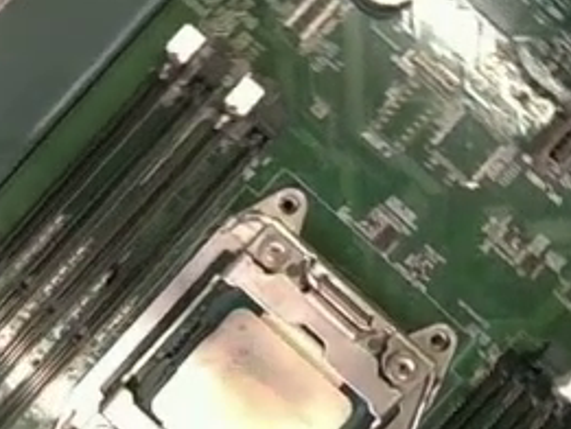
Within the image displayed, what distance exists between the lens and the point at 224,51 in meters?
0.240

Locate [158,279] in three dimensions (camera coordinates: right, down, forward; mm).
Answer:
(-35, 18, 239)

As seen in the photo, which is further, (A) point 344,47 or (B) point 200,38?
(A) point 344,47

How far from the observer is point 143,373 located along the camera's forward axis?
0.775 feet

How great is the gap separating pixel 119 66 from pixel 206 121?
0.095 feet

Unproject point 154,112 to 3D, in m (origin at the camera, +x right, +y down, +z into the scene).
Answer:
(-0.036, -0.028, 0.236)

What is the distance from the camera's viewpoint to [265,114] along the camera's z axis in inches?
8.89

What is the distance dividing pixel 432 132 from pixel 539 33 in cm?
4.1

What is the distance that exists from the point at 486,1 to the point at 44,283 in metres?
0.146

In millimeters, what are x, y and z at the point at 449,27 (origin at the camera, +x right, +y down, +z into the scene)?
(45, -52, 247)

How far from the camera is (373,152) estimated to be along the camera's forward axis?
0.246m

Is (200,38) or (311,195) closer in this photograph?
(200,38)

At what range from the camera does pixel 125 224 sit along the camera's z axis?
237 mm

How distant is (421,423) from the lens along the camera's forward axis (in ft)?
0.813

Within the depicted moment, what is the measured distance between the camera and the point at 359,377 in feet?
0.787

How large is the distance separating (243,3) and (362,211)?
66mm

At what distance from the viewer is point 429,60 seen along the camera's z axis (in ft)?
0.810

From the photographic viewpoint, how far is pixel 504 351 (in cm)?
25.1

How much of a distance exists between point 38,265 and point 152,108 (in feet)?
0.176

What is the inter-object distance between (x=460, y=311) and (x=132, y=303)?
9.1 cm

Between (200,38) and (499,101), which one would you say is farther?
(499,101)
